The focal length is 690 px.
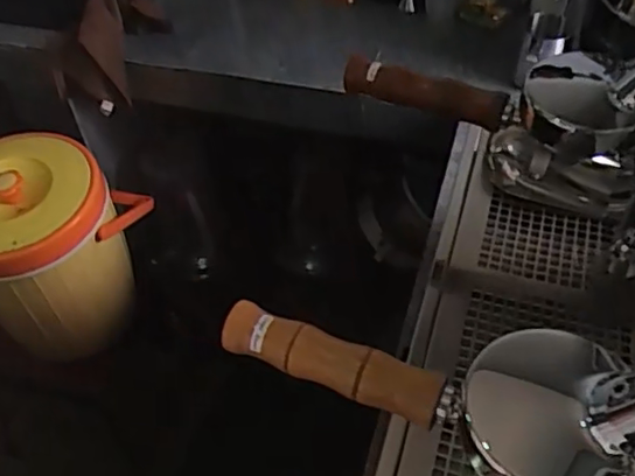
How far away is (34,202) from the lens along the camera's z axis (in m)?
1.17

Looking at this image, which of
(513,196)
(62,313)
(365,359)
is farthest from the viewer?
(62,313)

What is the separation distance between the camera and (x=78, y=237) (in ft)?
3.77

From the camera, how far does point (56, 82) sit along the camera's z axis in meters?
1.21

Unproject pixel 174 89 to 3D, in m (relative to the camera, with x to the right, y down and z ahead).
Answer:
(-0.244, -0.254, 1.164)

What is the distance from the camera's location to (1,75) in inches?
50.36

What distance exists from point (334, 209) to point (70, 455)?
82.4cm

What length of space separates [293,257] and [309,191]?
0.18 meters

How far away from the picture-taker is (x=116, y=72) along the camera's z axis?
1150 millimetres

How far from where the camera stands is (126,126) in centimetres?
130.6

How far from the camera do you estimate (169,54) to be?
116.3 centimetres

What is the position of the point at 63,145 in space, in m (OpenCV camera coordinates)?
(-0.463, -0.169, 1.238)

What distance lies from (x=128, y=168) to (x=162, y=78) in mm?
301

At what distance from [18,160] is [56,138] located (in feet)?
0.26

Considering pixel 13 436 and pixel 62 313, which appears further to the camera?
pixel 13 436

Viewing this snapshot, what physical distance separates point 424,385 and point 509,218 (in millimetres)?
330

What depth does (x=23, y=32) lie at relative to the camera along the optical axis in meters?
1.24

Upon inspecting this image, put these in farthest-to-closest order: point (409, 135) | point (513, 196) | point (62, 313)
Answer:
1. point (62, 313)
2. point (409, 135)
3. point (513, 196)

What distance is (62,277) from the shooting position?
1186 millimetres

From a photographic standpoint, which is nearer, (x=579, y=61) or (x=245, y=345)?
(x=245, y=345)

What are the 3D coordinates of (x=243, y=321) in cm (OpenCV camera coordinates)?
(-4.7, 5.3, 43.2)

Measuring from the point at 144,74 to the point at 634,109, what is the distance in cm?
86.0

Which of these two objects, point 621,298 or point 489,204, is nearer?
point 621,298
